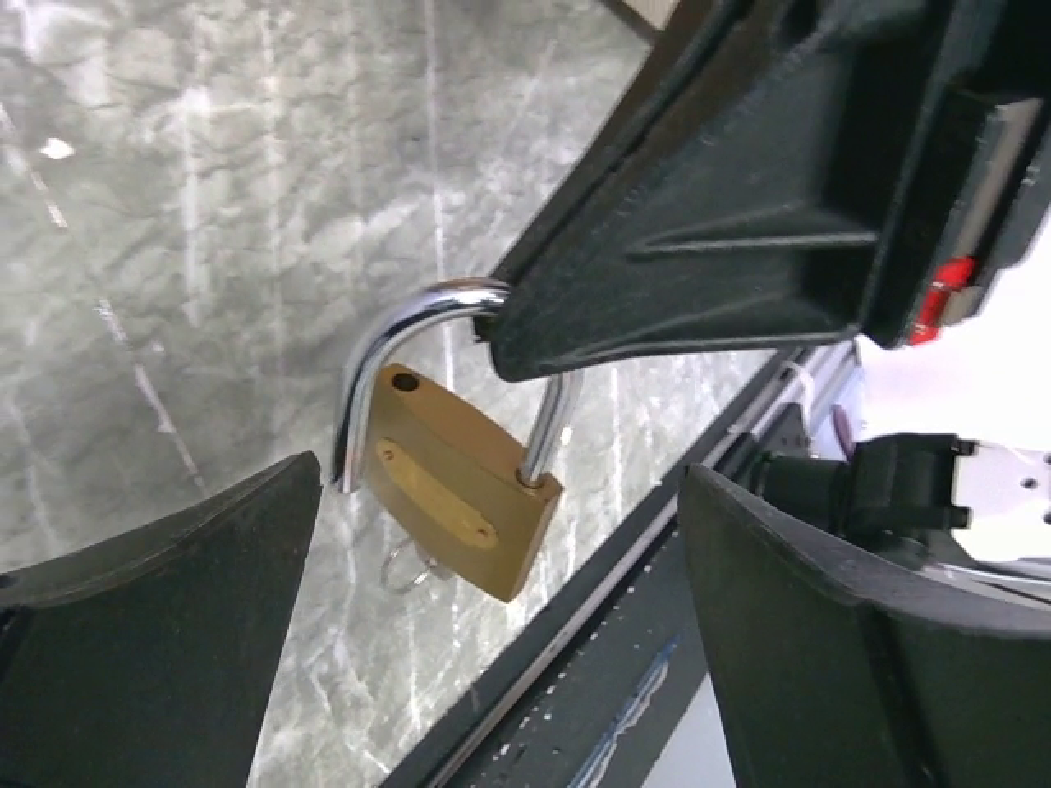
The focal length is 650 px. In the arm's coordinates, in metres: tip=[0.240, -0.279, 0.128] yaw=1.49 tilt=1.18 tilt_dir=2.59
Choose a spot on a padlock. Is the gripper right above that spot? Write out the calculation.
Padlock: at (472, 493)
Where the gripper would land: (267, 463)
Gap right in the picture ~ 0.022 m
Gap up in the picture ~ -0.006 m
Picture right, in the arm's axes = (cos(yaw), sin(yaw)) = (cos(1.49), sin(1.49)) = (0.081, 0.997)
Picture up, in the arm's axes = (-sin(yaw), cos(yaw)) = (-0.997, 0.081)
Move = gap right * picture right + gap up * picture up = 0.022 * (0.081, 0.997) + (-0.006) * (-0.997, 0.081) = (0.008, 0.021) m
New position = tip + move = (0.240, -0.279) + (0.008, 0.021) = (0.248, -0.258) m
Length of the move = sqrt(0.008**2 + 0.021**2) = 0.022 m
Lined up (within 0.02 m)? 0.022 >= 0.02, so no
